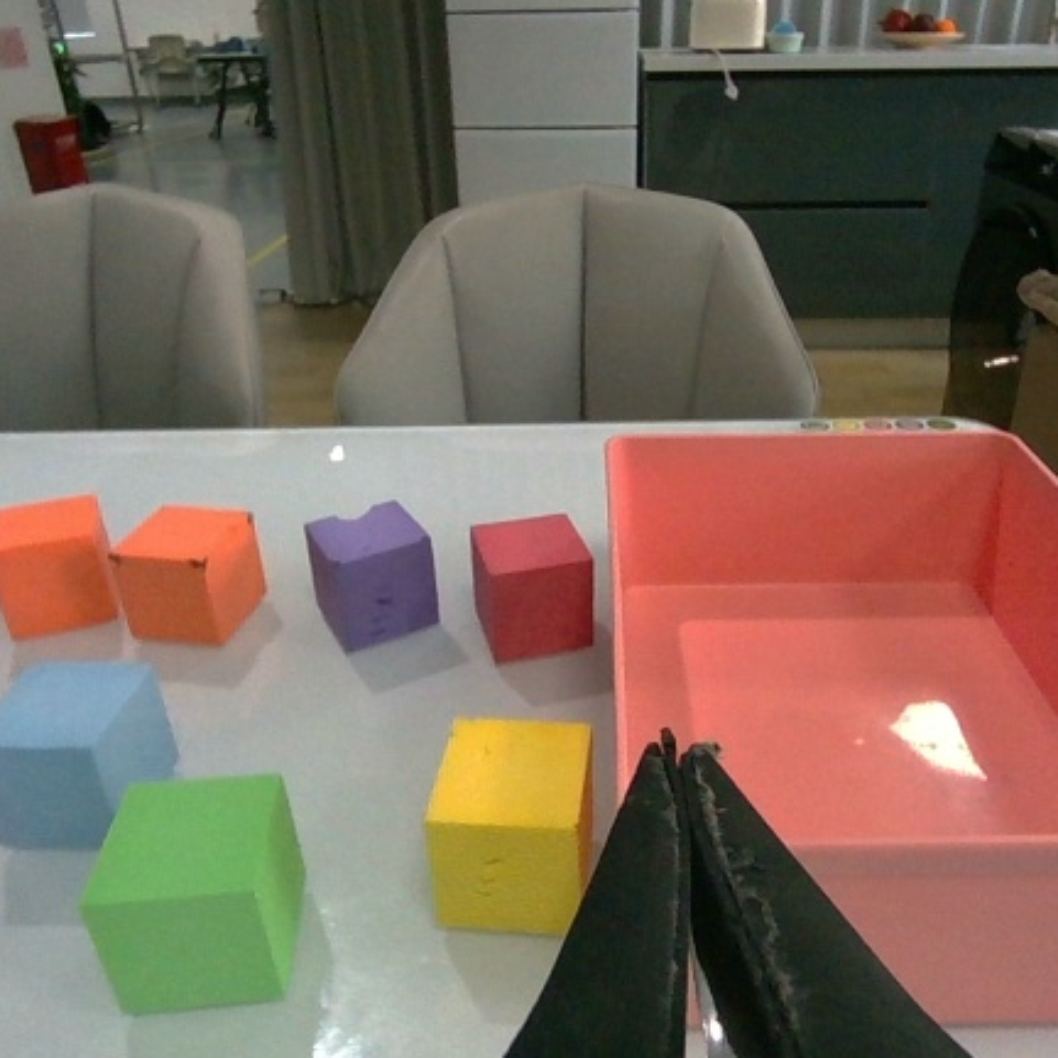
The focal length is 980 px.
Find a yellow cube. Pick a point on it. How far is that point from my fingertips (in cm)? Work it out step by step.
Where the fingertips would meet: at (636, 765), depth ≈ 10.0 cm
Yellow cube: at (510, 821), depth ≈ 37.0 cm
Ahead = object depth − fingertip depth = 37.0 − 10.0 = 27.0 cm
Right of the fingertips ≈ -2.6 cm
Down from the fingertips ≈ 8.2 cm
Total distance = √(ahead² + right² + down²) = √(27.0² + (-2.6)² + 8.2²) = 28.3 cm
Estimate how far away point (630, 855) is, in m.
0.080
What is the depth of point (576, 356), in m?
1.076
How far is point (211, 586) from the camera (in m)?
0.563
